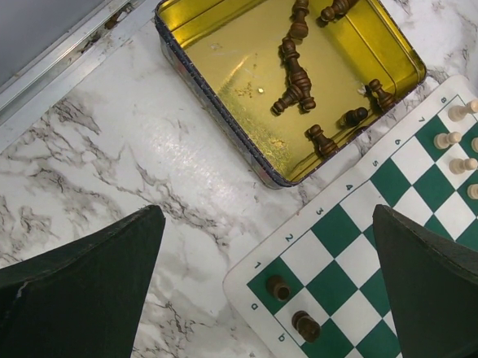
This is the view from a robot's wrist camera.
[INFO] lateral move to align with the gold tin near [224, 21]: 4.6 centimeters to the left
[INFO] the dark pawn near [299, 30] left/right from fingers: 2.3 centimeters to the right
[INFO] left/right shift for the board near [317, 251]: 3.8 centimeters to the right
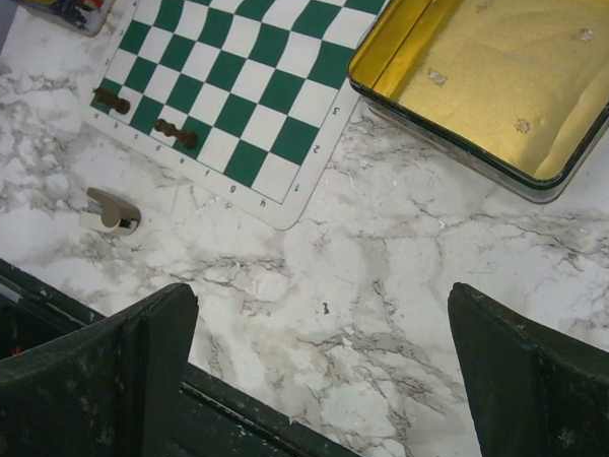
[INFO] lateral move to align with the gold square tin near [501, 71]: 13.0 centimeters to the right
[INFO] the board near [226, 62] left/right from fingers: 10.3 centimeters to the left
